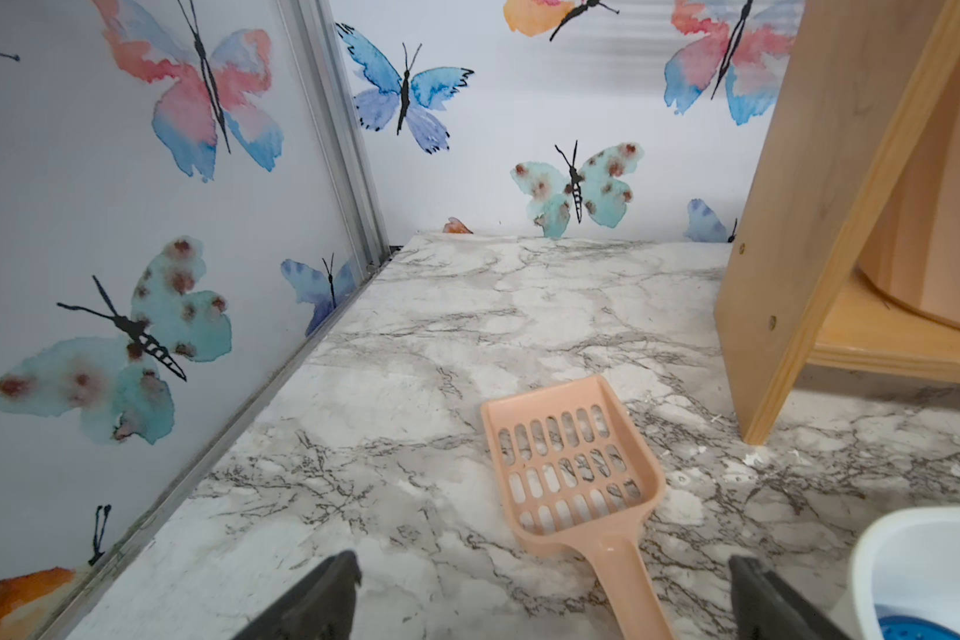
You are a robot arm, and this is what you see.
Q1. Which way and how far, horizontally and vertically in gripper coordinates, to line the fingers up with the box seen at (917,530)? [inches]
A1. 5.7 right, 1.4 down

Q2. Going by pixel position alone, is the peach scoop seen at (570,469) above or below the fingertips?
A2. above

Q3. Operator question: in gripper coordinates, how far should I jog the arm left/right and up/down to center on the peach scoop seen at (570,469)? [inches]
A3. 0.8 right, 3.2 down

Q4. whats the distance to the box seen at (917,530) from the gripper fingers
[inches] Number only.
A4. 6.1

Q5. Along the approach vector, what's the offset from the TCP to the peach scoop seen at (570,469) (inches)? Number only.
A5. 4.9

